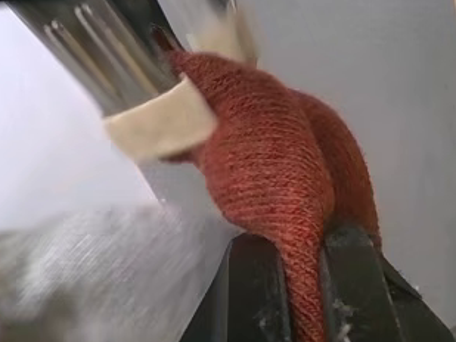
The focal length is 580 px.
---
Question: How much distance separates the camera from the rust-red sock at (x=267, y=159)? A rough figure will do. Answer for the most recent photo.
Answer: 0.09m

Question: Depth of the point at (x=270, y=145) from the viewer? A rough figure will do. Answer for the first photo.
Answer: 0.09m

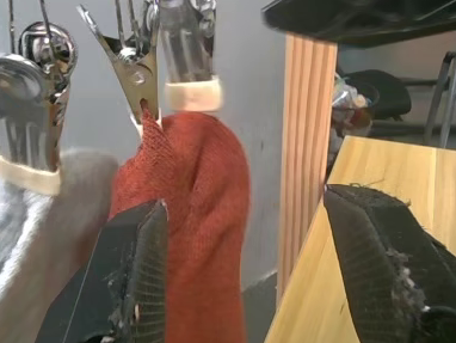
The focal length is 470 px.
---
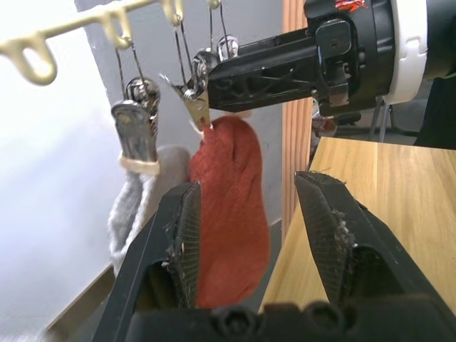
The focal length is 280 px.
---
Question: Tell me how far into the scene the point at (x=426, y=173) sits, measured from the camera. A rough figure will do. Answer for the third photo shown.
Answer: 0.40m

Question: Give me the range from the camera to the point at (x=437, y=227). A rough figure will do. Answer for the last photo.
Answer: 0.31m

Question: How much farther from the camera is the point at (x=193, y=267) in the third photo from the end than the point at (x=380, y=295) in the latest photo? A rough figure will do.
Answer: 0.04m

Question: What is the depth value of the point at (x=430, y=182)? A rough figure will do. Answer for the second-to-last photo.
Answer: 0.44m

